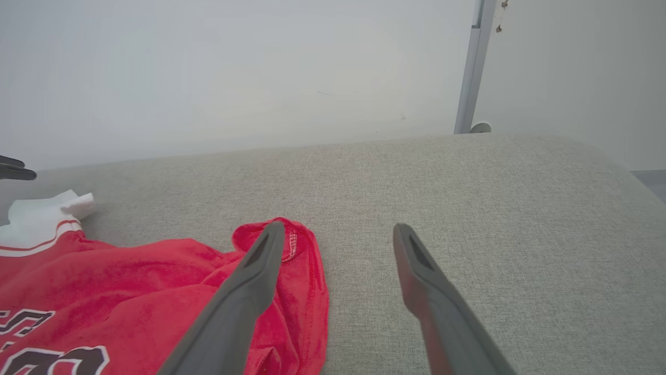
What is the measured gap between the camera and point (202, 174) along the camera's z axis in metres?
0.363

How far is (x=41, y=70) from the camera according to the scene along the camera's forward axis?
47.9 cm

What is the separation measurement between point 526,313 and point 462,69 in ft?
1.403

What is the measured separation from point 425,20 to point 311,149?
0.286 meters

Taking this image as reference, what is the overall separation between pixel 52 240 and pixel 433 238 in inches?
14.86

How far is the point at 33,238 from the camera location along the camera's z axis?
28.0cm

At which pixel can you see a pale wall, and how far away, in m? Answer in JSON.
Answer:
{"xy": [200, 65], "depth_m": 0.479}

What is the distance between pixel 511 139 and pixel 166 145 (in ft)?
2.046

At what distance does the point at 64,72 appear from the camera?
48.3 centimetres

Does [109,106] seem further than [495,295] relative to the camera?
Yes

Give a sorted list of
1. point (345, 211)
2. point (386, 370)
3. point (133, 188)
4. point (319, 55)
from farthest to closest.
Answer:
point (319, 55), point (133, 188), point (345, 211), point (386, 370)

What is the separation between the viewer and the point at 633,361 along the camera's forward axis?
0.528ft

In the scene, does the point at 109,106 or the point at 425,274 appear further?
the point at 109,106

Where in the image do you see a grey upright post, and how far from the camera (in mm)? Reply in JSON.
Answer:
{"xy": [475, 54], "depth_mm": 507}

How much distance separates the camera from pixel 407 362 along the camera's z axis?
0.175 metres

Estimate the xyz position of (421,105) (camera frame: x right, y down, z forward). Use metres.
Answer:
(0.168, -0.156, 0.521)

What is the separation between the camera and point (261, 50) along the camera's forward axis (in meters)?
0.465

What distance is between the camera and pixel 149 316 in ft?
0.646

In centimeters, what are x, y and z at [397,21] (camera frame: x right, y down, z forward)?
(10.5, -26.8, 43.7)
